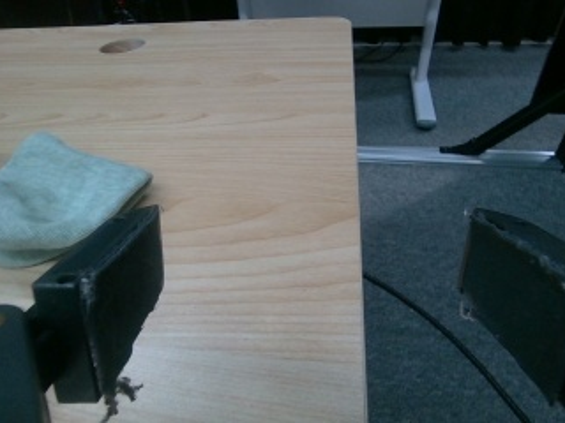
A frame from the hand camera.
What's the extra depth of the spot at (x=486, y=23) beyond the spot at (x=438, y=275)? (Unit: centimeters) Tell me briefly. About 87.7 cm.
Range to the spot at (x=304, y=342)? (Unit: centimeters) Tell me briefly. Somewhere near 14.2 cm.
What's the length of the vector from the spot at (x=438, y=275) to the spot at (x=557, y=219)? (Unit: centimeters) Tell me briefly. Around 40.4 cm.
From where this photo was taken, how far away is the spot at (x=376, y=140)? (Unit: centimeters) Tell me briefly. That's 133.9 cm.
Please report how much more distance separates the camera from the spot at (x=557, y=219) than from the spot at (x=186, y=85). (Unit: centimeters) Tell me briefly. My estimate is 71.2 cm.
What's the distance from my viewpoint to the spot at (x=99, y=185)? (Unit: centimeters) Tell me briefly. 19.4 cm, roughly.
